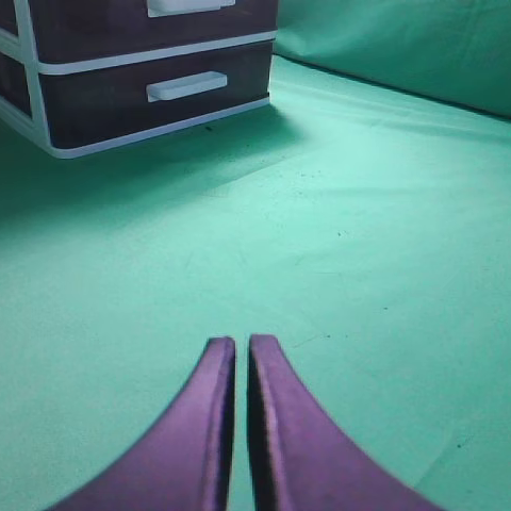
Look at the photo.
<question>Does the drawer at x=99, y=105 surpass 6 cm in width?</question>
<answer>yes</answer>
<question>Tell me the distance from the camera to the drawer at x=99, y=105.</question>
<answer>58.3 cm</answer>
